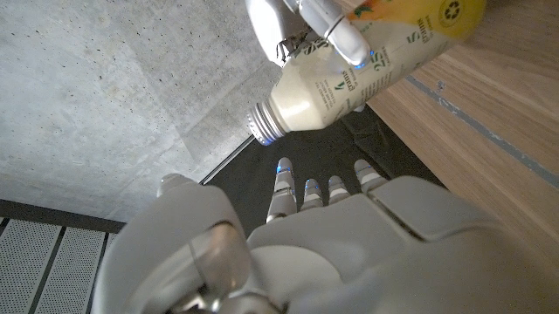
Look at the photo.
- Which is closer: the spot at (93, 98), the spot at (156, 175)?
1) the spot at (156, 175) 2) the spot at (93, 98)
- 2)
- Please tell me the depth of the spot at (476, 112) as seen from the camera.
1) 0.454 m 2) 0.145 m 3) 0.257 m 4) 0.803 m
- 3)
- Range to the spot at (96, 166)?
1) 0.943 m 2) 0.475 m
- 1)
